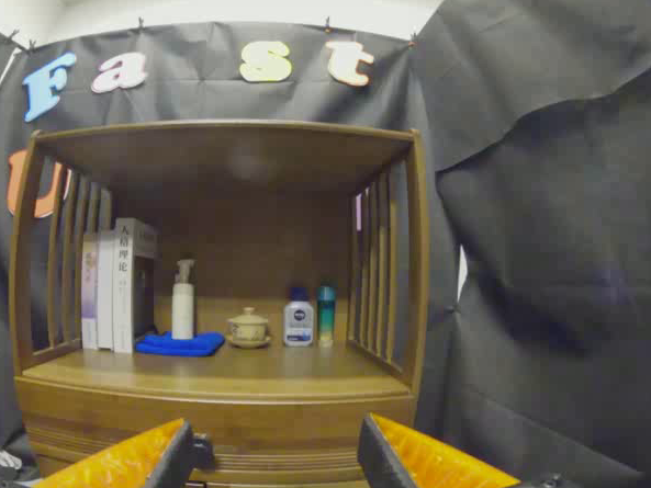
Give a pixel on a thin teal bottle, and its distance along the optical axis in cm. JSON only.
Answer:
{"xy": [326, 313], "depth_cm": 73.1}

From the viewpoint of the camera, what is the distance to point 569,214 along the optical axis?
2.110 ft

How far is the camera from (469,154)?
3.313ft

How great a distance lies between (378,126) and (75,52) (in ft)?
4.301

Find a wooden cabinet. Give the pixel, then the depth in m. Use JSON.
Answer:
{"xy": [224, 410], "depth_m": 0.356}

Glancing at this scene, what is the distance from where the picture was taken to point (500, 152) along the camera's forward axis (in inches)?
34.26

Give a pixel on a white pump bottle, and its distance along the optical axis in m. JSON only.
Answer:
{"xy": [183, 301], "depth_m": 0.654}

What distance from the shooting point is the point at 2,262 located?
793 mm

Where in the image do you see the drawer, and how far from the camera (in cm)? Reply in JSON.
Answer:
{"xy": [268, 426], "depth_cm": 36.3}

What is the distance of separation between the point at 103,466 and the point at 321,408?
0.340 metres

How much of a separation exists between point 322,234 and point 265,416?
488 mm

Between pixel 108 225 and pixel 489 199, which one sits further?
pixel 489 199

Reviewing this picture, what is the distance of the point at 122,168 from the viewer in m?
0.540

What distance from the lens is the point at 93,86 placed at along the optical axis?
0.994m

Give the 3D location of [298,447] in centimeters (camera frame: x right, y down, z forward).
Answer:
(-2.6, 28.5, 36.5)

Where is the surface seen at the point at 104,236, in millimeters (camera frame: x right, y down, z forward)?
(-385, -26, 538)

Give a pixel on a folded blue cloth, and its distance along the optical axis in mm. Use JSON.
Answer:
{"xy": [180, 344], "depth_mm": 553}

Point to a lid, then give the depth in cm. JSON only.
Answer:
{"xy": [248, 319], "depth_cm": 64.8}

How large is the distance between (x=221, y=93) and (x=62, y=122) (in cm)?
60.2

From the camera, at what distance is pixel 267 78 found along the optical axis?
118.9 cm

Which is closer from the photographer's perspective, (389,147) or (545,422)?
(389,147)

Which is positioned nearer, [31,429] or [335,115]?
[31,429]

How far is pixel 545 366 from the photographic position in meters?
0.669
